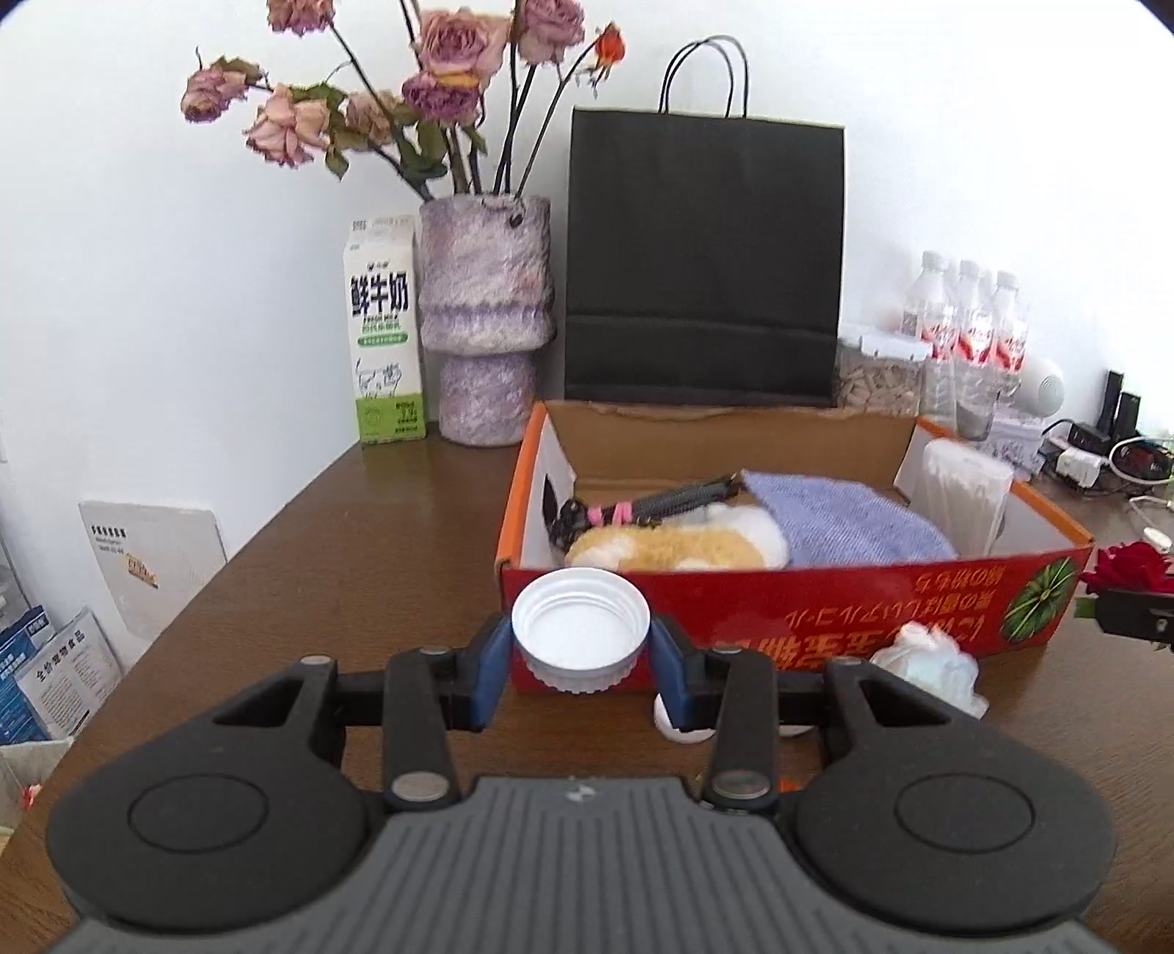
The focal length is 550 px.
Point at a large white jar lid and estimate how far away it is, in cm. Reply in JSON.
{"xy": [580, 630], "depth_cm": 13.6}
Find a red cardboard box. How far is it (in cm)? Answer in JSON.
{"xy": [844, 610], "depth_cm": 21.5}
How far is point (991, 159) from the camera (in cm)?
44.7
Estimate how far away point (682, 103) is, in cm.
47.5
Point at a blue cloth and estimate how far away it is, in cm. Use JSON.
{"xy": [837, 525], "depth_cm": 28.8}
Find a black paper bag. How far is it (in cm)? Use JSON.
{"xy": [705, 264], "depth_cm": 45.4}
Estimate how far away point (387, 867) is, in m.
0.043
